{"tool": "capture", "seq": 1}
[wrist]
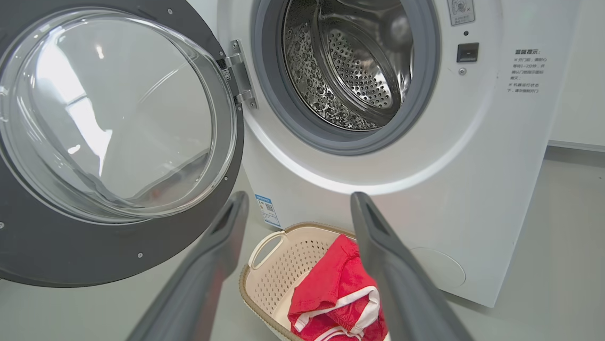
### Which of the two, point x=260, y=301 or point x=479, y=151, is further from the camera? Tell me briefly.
Point x=260, y=301, it's more distant.

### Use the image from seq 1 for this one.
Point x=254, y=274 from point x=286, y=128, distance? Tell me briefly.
Close to 31 cm.

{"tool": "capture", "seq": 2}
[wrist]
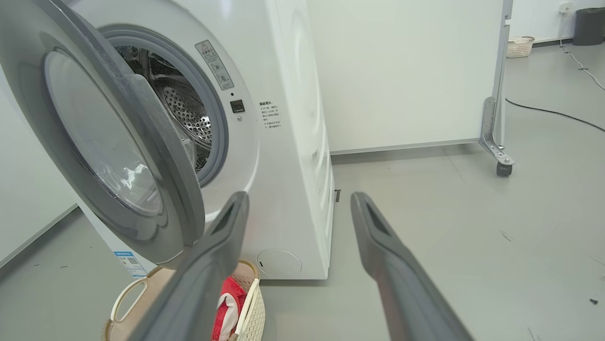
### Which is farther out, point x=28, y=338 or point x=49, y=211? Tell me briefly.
I think point x=49, y=211.

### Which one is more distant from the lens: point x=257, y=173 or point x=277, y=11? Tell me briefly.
My answer is point x=257, y=173.

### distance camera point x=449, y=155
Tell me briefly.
Close to 111 cm.

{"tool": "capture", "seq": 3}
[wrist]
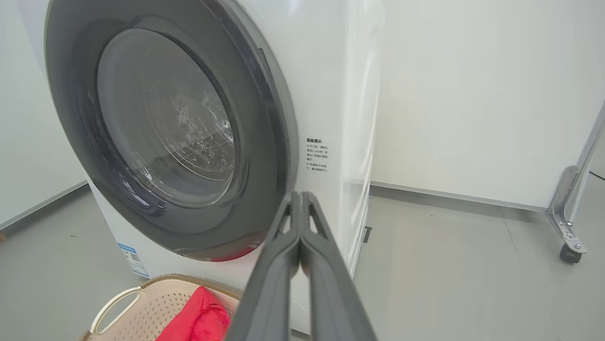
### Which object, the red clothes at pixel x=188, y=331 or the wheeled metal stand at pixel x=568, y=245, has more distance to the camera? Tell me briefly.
The wheeled metal stand sits farther back.

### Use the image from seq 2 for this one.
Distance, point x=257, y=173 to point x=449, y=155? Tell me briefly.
Straight line: 92 cm.

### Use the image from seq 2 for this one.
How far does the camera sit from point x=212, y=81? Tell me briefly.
It's roughly 46 cm from the lens.

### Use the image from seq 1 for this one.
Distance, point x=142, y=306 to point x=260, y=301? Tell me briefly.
38 cm or so.

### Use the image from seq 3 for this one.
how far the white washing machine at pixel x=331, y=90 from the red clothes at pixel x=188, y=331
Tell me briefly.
I'd say 47 cm.

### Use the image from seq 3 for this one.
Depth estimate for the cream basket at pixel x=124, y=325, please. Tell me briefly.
About 47 cm.

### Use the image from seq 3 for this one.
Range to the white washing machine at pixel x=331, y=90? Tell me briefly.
It's roughly 32 cm from the lens.

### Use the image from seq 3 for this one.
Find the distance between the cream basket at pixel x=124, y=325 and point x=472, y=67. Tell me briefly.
Around 108 cm.

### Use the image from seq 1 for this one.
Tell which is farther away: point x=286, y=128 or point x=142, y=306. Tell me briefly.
That would be point x=142, y=306.

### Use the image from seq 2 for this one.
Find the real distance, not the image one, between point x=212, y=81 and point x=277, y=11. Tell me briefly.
I'd say 15 cm.

